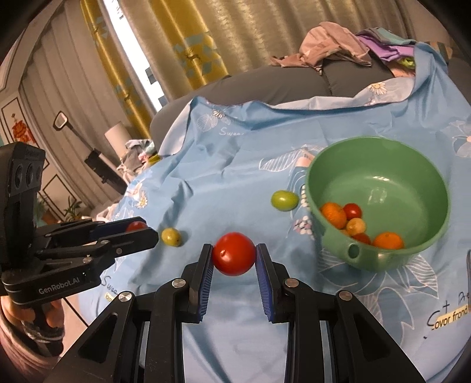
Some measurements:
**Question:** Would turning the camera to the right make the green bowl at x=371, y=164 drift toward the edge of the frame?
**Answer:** No.

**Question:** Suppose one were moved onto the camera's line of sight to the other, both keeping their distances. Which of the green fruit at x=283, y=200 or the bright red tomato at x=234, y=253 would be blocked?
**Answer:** The green fruit.

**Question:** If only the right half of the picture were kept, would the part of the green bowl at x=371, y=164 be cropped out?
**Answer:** No.

